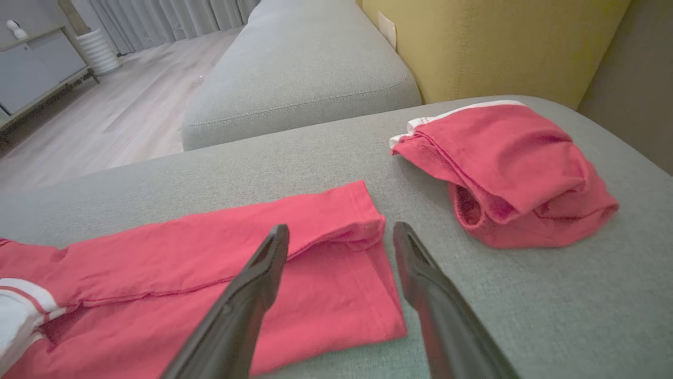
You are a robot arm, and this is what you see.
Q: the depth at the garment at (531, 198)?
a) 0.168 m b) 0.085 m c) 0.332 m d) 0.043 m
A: a
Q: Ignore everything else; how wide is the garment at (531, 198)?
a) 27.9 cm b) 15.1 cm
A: b
